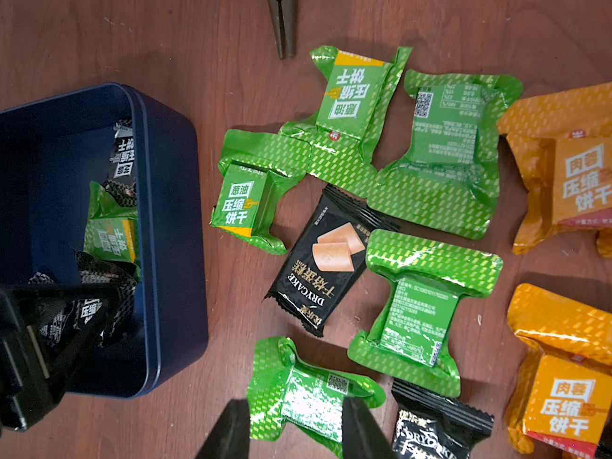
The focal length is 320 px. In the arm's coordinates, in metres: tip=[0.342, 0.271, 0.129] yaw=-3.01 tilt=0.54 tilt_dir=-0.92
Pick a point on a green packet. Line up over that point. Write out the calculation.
Green packet: pixel (309, 400)
Going straight down, the gripper lands at: (353, 325)
Error right in the image ≈ -0.024 m
Error up in the image ≈ -0.042 m
Image right, in the arm's axes = (cos(yaw), sin(yaw)) = (cos(-3.01), sin(-3.01)) = (-0.991, -0.131)
Image up, in the arm's axes = (-sin(yaw), cos(yaw)) = (0.131, -0.991)
Move = error right × image right + error up × image up = -0.024 × (-0.991, -0.131) + (-0.042) × (0.131, -0.991) = (0.018, 0.045) m
Goal = tip + move = (0.342, 0.271) + (0.018, 0.045) = (0.360, 0.316) m
Length of the move = √(0.018² + 0.045²) = 0.048 m
Lined up before moving (within 0.02 m)? 0.048 ≥ 0.02, so no
